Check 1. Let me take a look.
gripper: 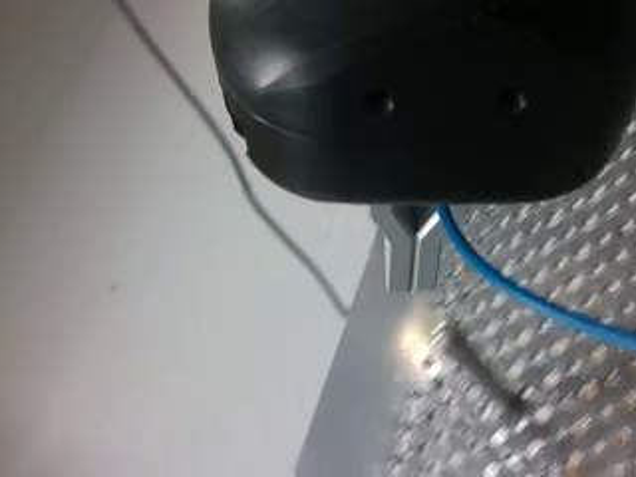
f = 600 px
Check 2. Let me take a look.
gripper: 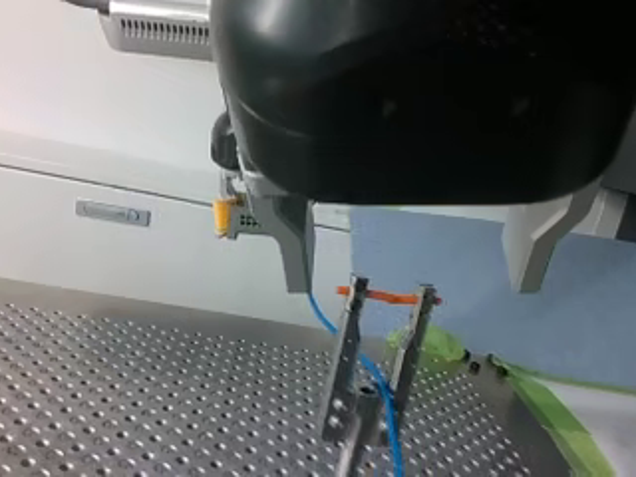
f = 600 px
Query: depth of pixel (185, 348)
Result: approx. 21 in
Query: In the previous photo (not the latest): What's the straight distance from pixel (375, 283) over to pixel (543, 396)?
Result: approx. 5 in
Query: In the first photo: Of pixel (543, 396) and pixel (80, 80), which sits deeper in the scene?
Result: pixel (80, 80)
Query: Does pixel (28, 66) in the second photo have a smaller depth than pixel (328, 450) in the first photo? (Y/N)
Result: N
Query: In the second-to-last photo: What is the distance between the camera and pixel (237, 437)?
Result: approx. 16 in
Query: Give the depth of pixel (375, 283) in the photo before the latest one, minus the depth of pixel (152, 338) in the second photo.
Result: -5 in
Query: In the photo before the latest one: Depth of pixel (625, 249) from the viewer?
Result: approx. 13 in
